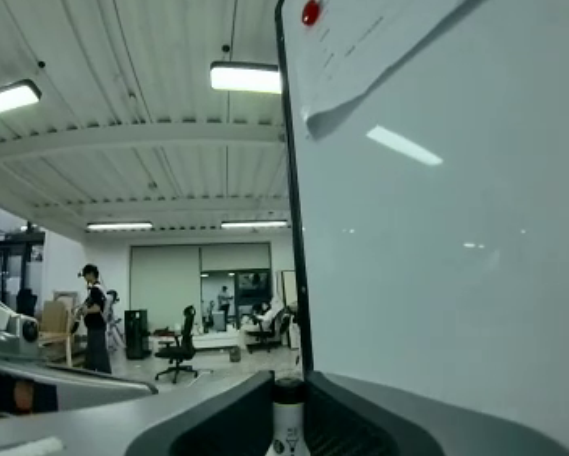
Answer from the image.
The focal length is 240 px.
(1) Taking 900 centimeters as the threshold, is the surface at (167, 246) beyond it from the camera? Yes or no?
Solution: No
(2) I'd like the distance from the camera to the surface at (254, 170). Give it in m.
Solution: 3.191 meters from the camera.
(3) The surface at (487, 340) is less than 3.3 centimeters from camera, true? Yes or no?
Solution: No
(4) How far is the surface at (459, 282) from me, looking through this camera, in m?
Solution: 0.084 meters, roughly.
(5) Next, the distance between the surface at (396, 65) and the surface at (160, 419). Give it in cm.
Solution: Roughly 18.6 centimeters in a straight line.
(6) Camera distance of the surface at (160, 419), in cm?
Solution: Approximately 5.2 centimeters.
